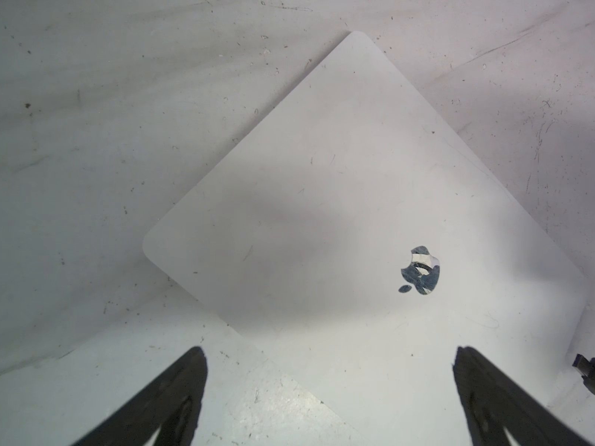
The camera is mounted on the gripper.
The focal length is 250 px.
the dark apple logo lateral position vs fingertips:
6.4 centimeters right
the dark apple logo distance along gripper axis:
8.6 centimeters
